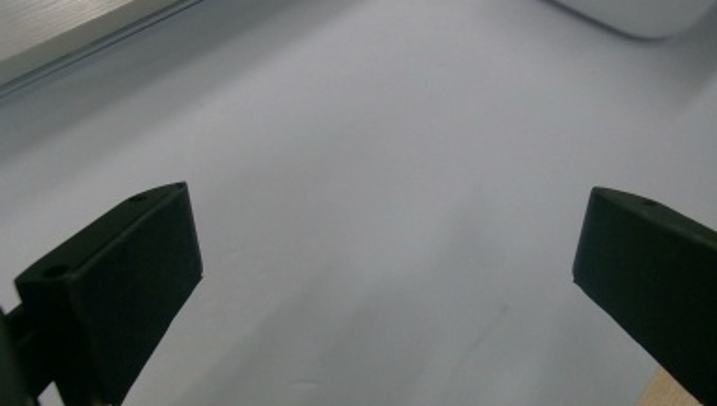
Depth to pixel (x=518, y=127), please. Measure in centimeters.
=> 17.6 cm
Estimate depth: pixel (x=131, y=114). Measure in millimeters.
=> 179 mm
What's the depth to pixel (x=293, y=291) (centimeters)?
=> 13.7 cm
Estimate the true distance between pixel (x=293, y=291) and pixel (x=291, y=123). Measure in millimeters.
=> 76 mm
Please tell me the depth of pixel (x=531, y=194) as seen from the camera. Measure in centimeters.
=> 15.8 cm
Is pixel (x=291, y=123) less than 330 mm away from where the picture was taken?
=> yes
